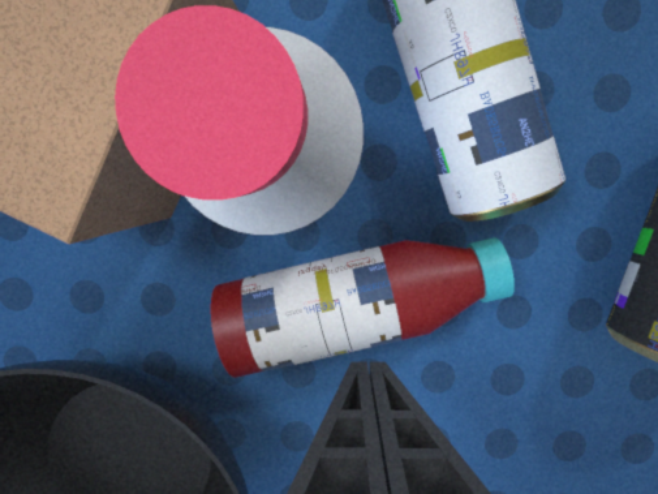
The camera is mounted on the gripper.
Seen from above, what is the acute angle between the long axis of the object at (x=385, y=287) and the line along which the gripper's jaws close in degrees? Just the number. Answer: 14
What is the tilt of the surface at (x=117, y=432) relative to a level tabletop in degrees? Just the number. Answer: 0
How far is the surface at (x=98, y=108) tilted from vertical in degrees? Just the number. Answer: 90
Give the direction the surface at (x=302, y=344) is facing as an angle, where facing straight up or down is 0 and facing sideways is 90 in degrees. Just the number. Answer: 22
